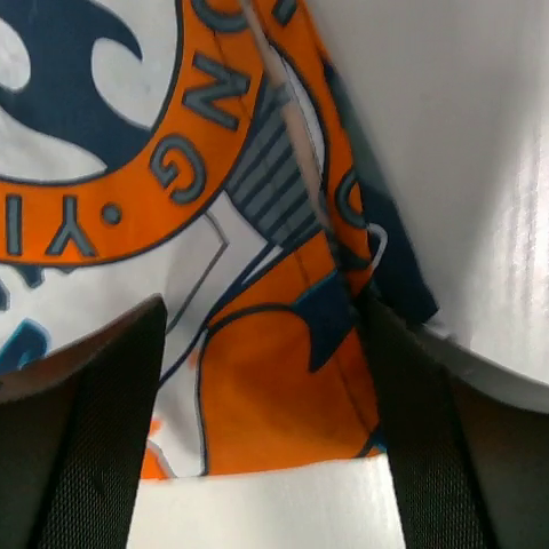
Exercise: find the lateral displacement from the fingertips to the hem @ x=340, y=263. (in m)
0.025 to the right

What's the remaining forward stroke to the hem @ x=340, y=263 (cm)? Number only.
1.1

